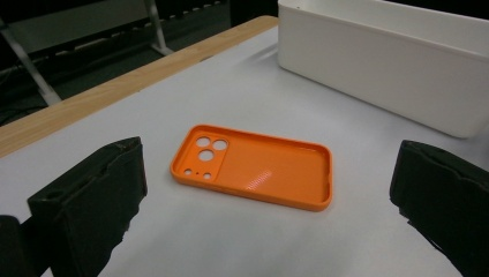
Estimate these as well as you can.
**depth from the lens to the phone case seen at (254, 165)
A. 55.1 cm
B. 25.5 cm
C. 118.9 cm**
B.

